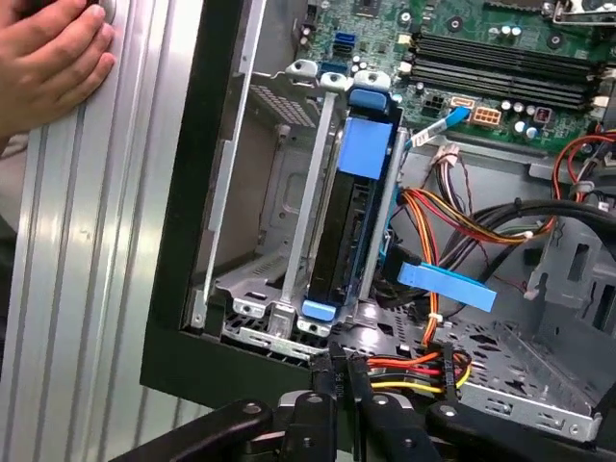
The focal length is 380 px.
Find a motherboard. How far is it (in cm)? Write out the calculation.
Location: (497, 58)
Edge pixels: (300, 38), (606, 86)
Span in the image = √((606 − 300)² + (86 − 38)²) = 310 px
True span ≈ 22.7 cm
Distance from the camera = focal length × true span ÷ span in the image = 380 × 22.7 ÷ 310 = 27.8 cm
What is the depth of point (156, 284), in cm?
18.8
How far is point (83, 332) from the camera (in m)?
0.401
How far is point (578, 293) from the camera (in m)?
0.258
